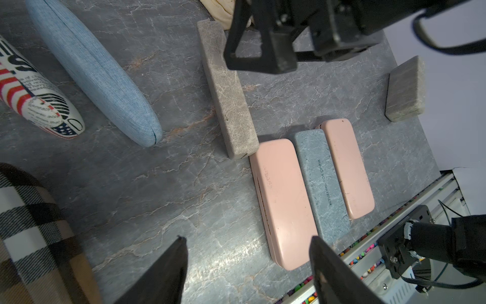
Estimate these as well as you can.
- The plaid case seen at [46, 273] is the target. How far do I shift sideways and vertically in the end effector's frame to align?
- Left: 0.140 metres, down: 0.039 metres
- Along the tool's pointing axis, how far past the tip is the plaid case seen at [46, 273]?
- 0.008 metres
